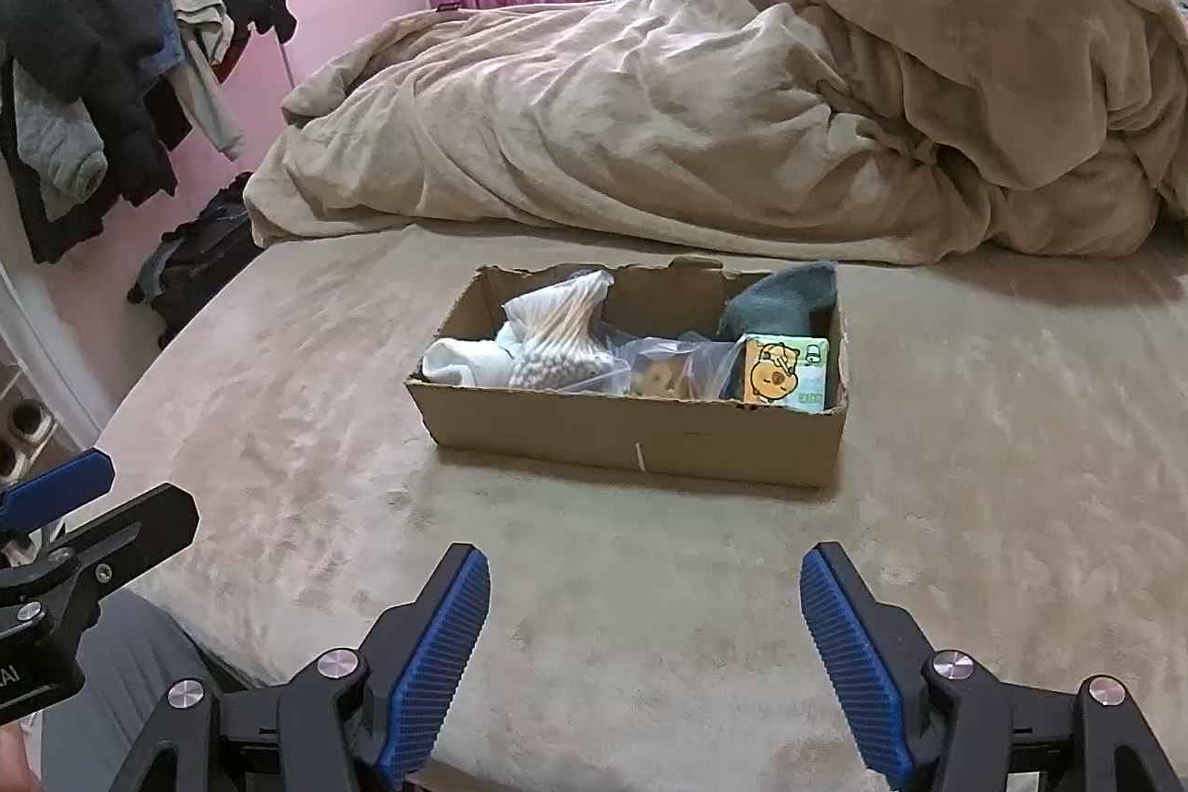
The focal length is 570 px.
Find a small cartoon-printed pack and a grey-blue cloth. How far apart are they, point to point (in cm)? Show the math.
Small cartoon-printed pack: at (783, 372), depth: about 30.7 cm
Grey-blue cloth: at (789, 301), depth: about 35.0 cm
Gap in the image plane: about 5.0 cm
Depth gap = 35.0 - 30.7 = 4.3 cm
Total distance = sqrt(gap in the image plane^2 + depth gap^2) = sqrt(5.0^2 + 4.3^2) = 6.6 cm
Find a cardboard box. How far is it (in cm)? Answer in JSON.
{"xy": [711, 439], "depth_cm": 30.7}
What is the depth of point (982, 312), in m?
0.429
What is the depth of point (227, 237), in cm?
123.0
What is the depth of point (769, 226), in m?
0.509
